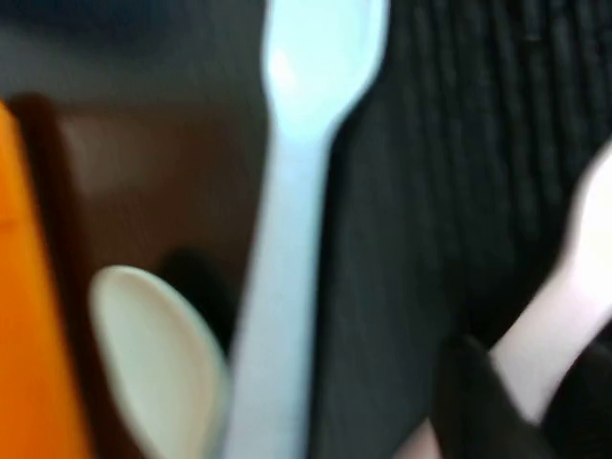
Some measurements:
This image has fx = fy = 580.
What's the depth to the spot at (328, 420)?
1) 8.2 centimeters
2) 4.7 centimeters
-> 1) 8.2 centimeters
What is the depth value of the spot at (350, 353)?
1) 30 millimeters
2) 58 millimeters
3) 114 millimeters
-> 3) 114 millimeters
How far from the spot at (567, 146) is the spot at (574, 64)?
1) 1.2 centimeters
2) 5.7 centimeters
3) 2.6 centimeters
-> 1) 1.2 centimeters
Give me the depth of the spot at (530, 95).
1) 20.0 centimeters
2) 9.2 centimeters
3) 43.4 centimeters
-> 2) 9.2 centimeters
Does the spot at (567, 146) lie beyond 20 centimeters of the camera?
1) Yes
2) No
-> 2) No
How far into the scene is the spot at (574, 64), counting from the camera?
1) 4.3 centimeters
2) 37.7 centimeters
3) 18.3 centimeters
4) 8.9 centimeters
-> 4) 8.9 centimeters
